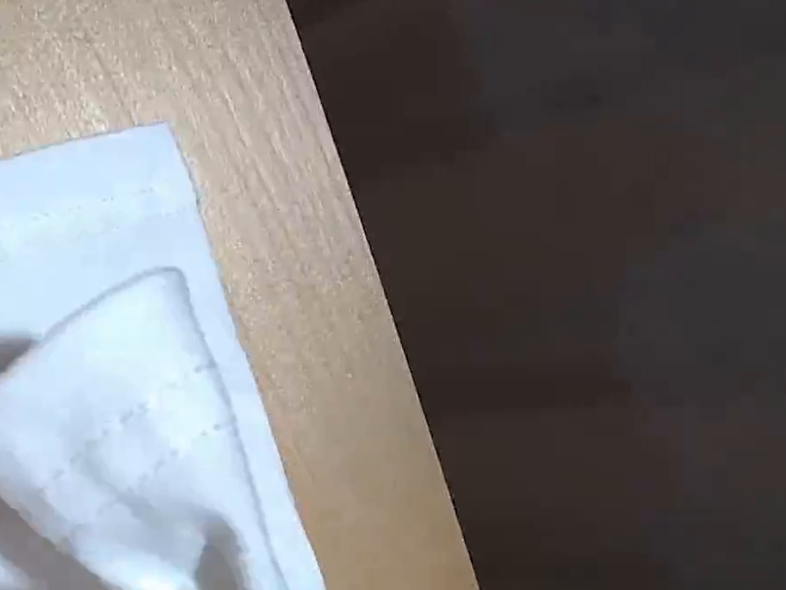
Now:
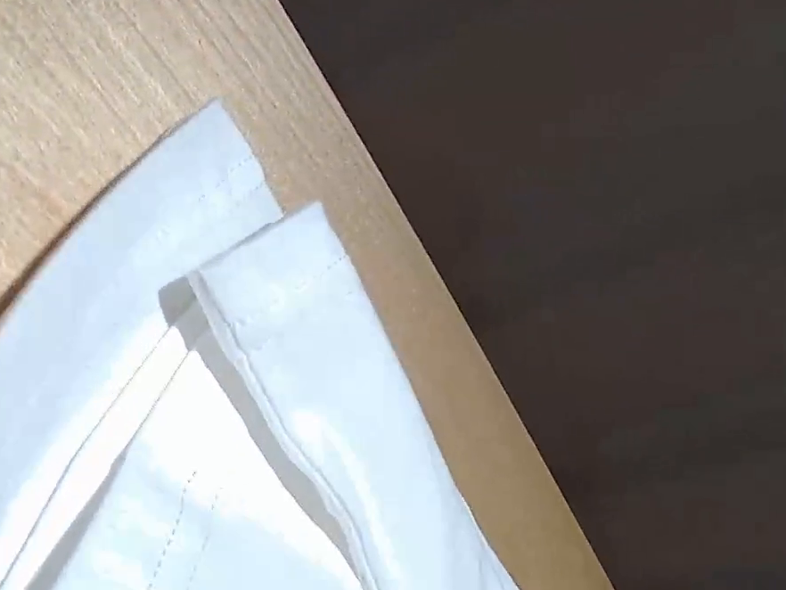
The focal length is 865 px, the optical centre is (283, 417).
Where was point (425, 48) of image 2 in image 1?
[612, 108]
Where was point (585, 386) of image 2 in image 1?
[692, 497]
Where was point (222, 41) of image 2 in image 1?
[200, 70]
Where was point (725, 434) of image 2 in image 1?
out of view
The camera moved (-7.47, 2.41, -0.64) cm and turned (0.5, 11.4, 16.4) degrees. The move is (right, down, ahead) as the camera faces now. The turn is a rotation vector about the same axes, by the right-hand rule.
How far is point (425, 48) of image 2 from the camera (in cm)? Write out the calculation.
Same point in image 1: (612, 108)
Lens distortion: too large to triangulate
Depth by eye ≈ 73.4 cm
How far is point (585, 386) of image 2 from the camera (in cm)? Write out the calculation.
Same point in image 1: (692, 497)
Lens distortion: too large to triangulate
Depth by eye ≈ 84.8 cm
